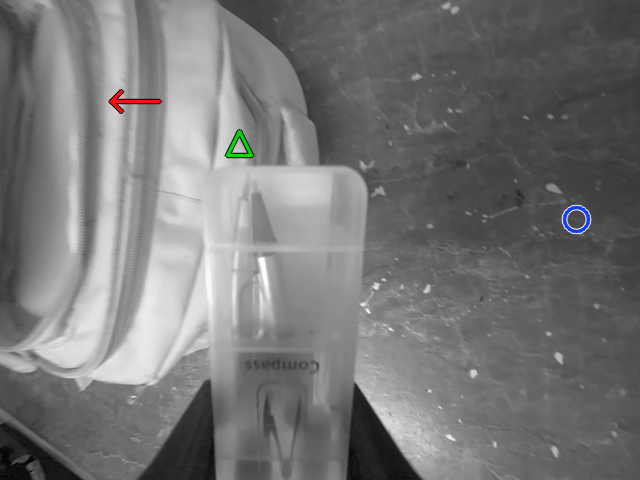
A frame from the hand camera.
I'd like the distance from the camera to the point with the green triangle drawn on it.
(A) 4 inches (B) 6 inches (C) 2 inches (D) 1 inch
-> B
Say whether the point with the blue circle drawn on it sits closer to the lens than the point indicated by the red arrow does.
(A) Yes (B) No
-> B
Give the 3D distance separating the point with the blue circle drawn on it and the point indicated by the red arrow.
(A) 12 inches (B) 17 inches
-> A
